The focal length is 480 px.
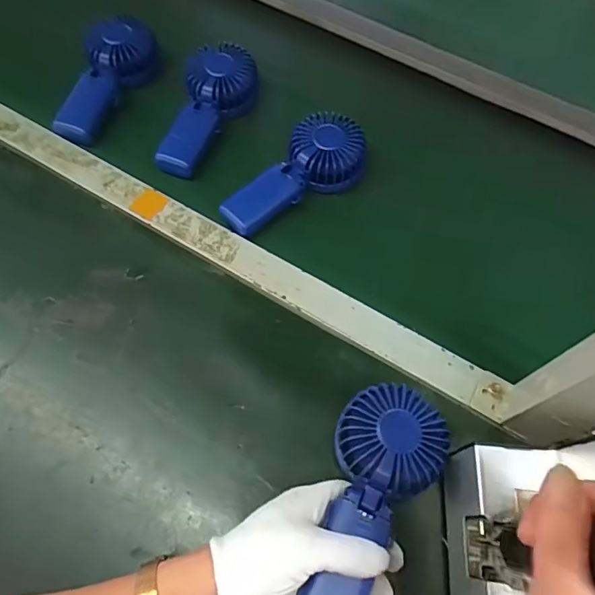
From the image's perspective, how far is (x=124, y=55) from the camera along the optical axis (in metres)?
0.569

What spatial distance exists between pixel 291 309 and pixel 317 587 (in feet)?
0.759

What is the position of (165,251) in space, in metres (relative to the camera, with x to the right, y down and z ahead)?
(-0.133, -0.047, 0.483)

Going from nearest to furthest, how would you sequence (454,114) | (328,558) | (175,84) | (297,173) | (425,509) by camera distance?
(328,558) → (425,509) → (297,173) → (175,84) → (454,114)

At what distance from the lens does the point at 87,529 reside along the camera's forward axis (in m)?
0.373

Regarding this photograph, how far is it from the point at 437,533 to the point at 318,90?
0.551 metres

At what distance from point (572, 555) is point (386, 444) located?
18.3 centimetres

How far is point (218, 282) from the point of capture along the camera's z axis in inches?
18.58

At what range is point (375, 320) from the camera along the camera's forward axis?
1.516 feet

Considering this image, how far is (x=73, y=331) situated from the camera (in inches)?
17.45

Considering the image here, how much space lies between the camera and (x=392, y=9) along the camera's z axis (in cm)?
80.5

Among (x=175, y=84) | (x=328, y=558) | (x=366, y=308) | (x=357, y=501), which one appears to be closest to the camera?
(x=328, y=558)

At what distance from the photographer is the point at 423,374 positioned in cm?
44.2

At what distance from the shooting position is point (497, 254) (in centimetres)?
68.3

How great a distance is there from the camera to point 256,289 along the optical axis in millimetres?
467

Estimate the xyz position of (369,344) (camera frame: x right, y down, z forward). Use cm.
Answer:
(6.7, 4.4, 45.0)

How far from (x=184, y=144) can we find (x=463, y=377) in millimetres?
378

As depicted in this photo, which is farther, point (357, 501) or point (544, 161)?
point (544, 161)

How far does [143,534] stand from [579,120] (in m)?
0.669

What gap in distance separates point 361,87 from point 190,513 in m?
0.566

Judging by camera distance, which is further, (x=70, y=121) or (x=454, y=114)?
(x=454, y=114)

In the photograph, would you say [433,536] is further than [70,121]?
No

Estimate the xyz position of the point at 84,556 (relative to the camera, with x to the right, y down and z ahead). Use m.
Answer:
(-0.162, 0.197, 0.364)
